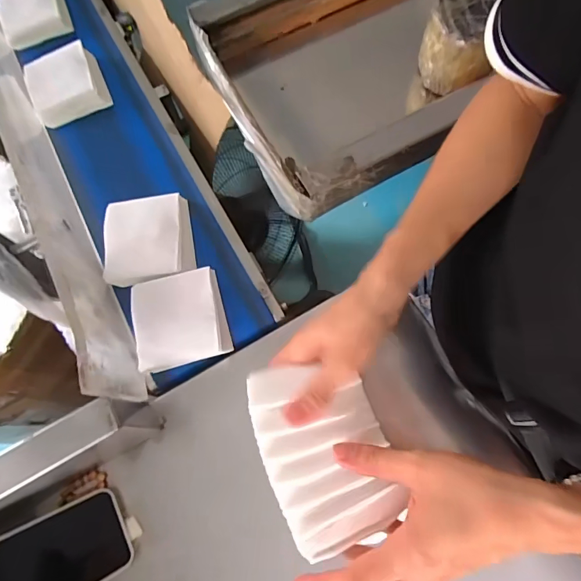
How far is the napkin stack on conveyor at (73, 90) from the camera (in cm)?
57.1
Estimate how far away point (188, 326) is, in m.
0.428
